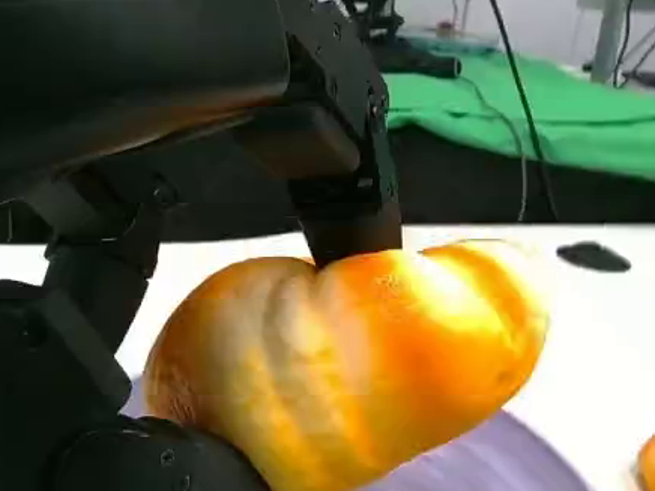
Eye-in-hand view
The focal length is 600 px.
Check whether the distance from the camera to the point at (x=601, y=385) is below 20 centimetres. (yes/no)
No
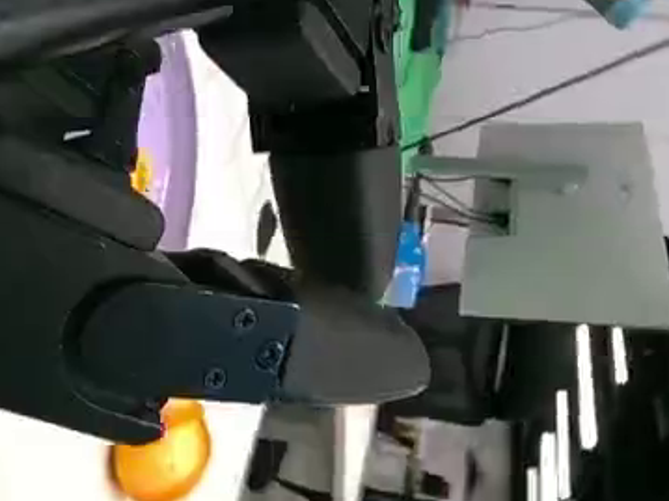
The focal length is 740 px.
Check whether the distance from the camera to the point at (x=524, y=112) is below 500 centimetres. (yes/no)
Yes
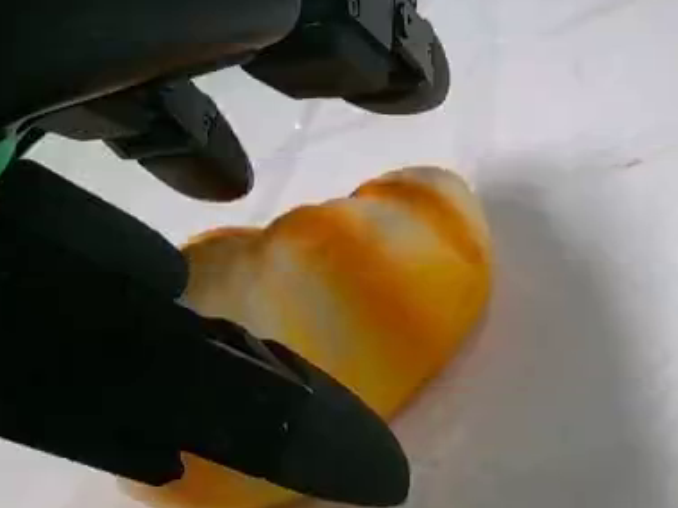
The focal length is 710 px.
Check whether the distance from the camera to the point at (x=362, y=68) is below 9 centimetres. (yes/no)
No
